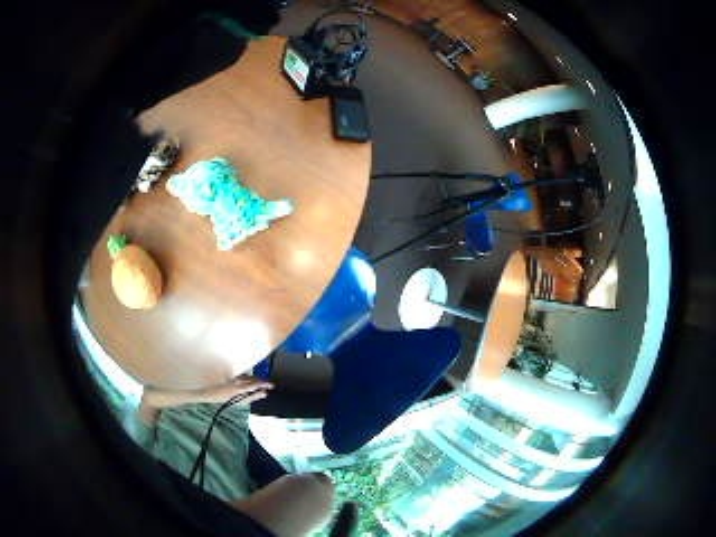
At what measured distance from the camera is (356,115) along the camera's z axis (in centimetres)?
25.1

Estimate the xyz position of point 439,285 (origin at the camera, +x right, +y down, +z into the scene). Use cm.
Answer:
(61.7, 21.6, 128.7)

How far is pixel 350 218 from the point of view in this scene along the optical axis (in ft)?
0.914

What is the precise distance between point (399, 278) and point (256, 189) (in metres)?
1.113

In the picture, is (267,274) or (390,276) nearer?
(267,274)

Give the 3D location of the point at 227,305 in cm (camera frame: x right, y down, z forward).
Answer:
(-20.4, 7.0, 20.4)

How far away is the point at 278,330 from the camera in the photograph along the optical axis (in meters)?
0.233

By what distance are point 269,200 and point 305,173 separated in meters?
0.072

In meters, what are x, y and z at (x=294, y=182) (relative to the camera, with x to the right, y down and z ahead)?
(-0.109, -0.121, 0.242)

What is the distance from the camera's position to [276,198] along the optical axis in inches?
9.17

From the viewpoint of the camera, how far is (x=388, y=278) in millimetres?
1196

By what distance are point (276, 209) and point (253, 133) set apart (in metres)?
0.157

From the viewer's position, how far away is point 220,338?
19.5 cm

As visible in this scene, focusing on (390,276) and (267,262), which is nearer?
(267,262)

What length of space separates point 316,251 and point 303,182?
114 mm

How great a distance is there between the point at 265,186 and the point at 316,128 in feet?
0.463

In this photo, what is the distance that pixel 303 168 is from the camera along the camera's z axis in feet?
0.804

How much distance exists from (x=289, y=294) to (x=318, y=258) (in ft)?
0.234

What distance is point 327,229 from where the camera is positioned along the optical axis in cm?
26.6

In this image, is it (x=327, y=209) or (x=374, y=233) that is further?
(x=374, y=233)

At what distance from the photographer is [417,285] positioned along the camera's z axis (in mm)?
1242
